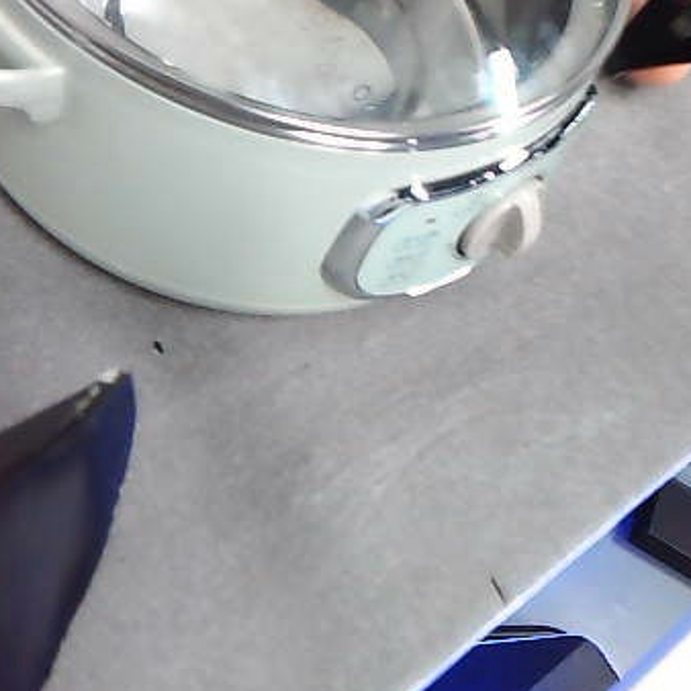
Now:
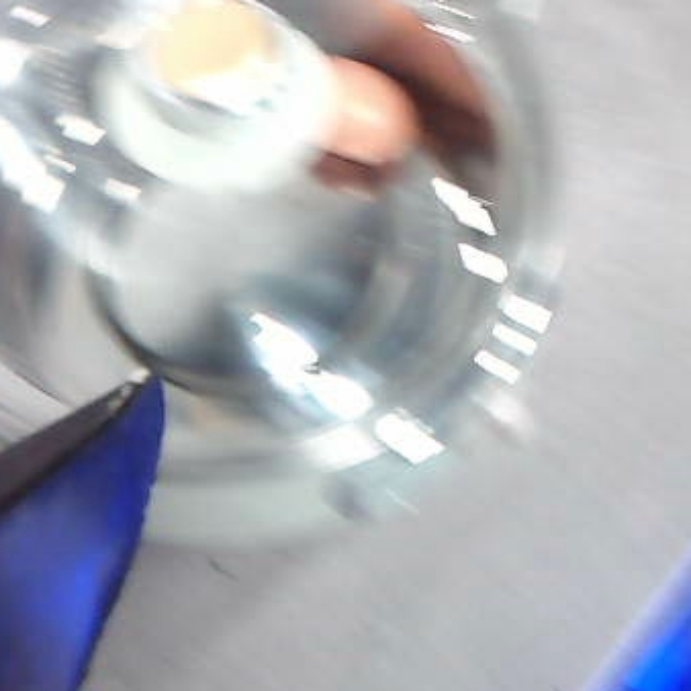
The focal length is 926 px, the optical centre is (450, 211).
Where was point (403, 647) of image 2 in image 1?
[329, 473]
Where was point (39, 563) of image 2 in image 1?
on the gripper
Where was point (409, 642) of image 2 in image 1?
[336, 471]
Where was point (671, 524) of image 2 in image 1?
[621, 438]
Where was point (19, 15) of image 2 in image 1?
out of view
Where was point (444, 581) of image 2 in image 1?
[385, 423]
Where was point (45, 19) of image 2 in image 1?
out of view
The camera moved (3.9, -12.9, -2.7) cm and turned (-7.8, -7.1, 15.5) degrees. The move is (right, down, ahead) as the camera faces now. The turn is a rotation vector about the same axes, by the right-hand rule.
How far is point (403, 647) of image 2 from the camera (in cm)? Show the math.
Match in image 1: (329, 473)
Lens distortion: small
Corrected for the turn = (329, 473) rotated by (7.8, 7.1, -15.5) degrees = (500, 348)
Disparity in y = 348 - 647 = -299 px
Pixels from centre = 348 - 211 = 137 px
Depth = (focal length · move down - pixels from centre · move ahead) / disparity = (926 · (-12.9) - 137 · (-2.7)) / (-299) = (-11945.4 - (-369.9)) / (-299) = -11575.5 / (-299) = 38.7 cm
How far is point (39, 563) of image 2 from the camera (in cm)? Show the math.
Match in image 1: it moves with the camera, so can't triangulate
Estimated depth ≈ 9.7 cm
